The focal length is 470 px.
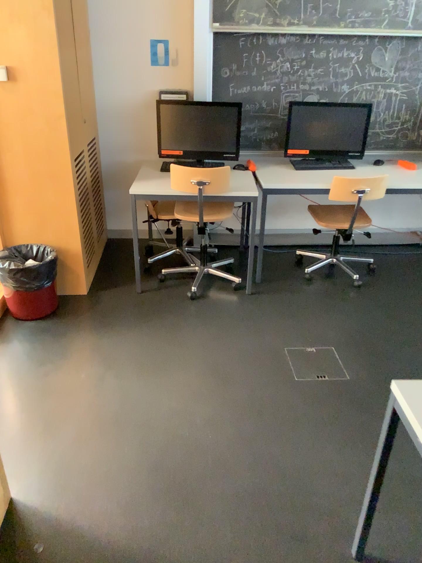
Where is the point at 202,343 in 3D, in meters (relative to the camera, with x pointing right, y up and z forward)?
(-0.05, -0.39, 2.69)

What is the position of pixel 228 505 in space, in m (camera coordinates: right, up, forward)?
(0.07, -0.86, 1.73)

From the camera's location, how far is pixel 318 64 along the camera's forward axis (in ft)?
11.3

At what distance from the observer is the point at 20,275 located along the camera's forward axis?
2744 millimetres

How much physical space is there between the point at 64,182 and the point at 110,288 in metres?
0.81

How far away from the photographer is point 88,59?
3.25 m

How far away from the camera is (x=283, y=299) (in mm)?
3191

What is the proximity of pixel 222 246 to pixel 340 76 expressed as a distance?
5.20 ft

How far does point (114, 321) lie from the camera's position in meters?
2.88

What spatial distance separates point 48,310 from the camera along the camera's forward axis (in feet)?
9.46

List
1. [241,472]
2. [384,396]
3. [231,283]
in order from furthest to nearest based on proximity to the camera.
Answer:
[231,283], [384,396], [241,472]

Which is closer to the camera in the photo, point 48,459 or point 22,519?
point 22,519

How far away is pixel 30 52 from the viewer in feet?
8.26

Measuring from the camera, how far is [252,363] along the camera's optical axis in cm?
253

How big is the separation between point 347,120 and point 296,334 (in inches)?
64.7

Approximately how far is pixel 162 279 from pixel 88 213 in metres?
0.70

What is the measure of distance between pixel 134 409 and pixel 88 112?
81.1 inches

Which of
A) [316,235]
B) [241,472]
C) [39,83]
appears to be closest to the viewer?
[241,472]

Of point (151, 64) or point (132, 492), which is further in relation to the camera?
point (151, 64)

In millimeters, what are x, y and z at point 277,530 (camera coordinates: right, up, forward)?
(237, -903, 1654)

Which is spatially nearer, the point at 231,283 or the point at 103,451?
the point at 103,451

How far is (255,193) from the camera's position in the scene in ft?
9.66

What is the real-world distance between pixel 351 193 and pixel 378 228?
1154mm
